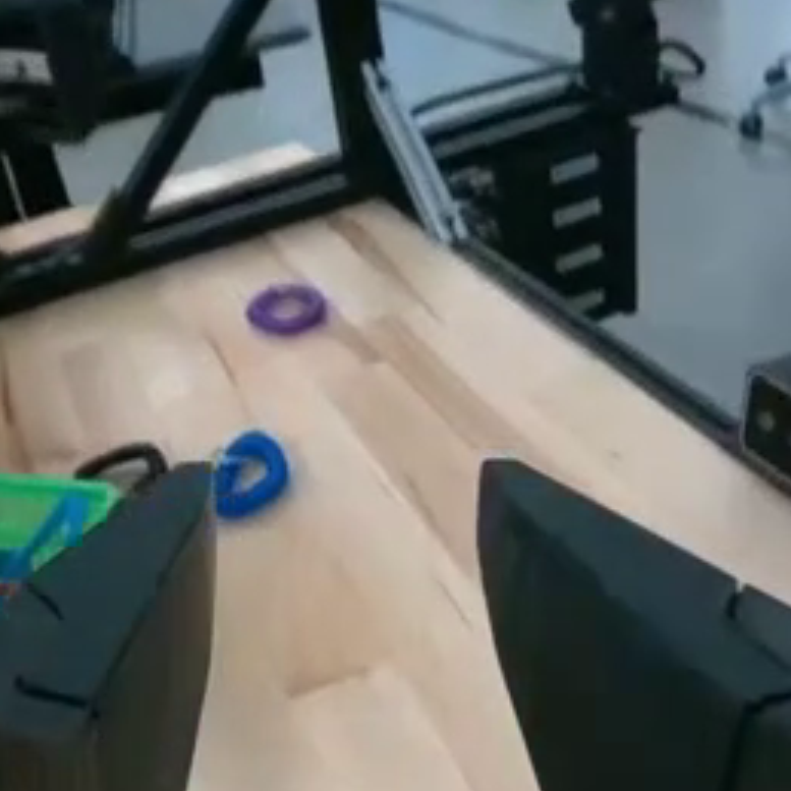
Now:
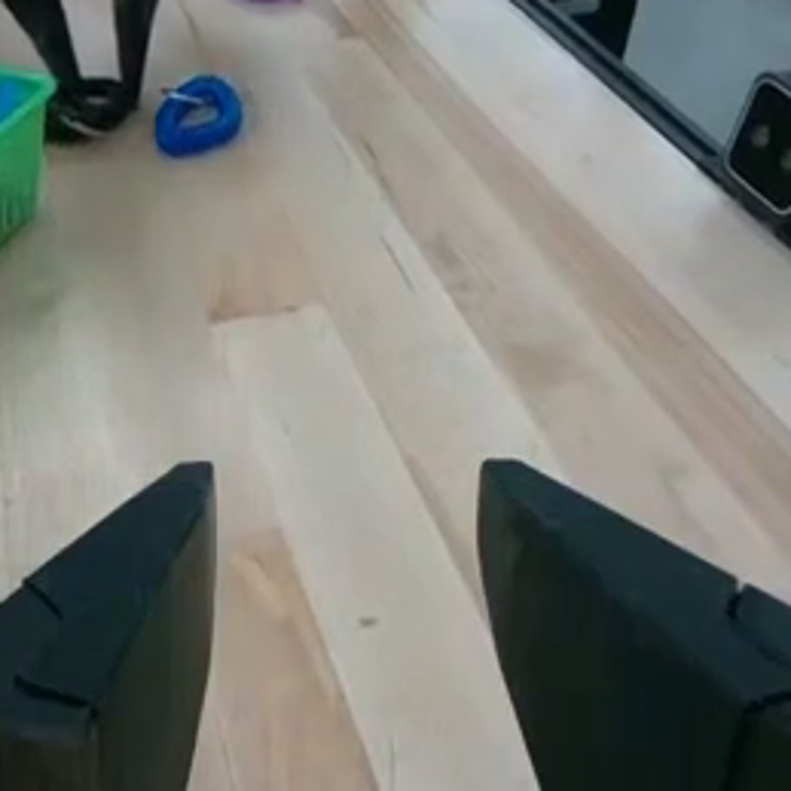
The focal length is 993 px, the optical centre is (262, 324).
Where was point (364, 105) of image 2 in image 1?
[398, 433]
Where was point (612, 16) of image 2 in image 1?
[615, 262]
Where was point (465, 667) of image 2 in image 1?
out of view
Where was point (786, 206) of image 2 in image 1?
out of view
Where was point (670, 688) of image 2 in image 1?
on the gripper
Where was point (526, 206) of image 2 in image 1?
hidden
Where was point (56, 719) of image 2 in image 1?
on the gripper
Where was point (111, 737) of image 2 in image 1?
on the gripper
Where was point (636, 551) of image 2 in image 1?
on the gripper
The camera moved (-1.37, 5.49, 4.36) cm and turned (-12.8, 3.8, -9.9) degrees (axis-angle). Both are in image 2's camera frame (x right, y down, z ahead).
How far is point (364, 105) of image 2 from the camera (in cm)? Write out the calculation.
Same point in image 1: (398, 433)
Lens distortion: small
Without the rotation = (398, 433) rotated by (12.8, -3.8, 9.9) degrees = (330, 227)
Disparity in y = 227 - 105 = 122 px
Pixels from centre = 227 - 324 = -97 px
Depth = (focal length * move down - pixels from centre * move ahead) / disparity = (993 * 5.49 - (-97) * 4.36) / 122 = (5451.57 - (-422.92)) / 122 = 5874.49 / 122 = 48.2 cm
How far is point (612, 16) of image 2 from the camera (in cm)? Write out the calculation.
Same point in image 1: (615, 262)
Lens distortion: small
Without the rotation = (615, 262) rotated by (12.8, -3.8, 9.9) degrees = (577, 95)
Disparity in y = 95 - 16 = 79 px
Pixels from centre = 95 - 324 = -229 px
Depth = (focal length * move down - pixels from centre * move ahead) / disparity = (993 * 5.49 - (-229) * 4.36) / 79 = (5451.57 - (-998.44)) / 79 = 6450.01 / 79 = 81.6 cm
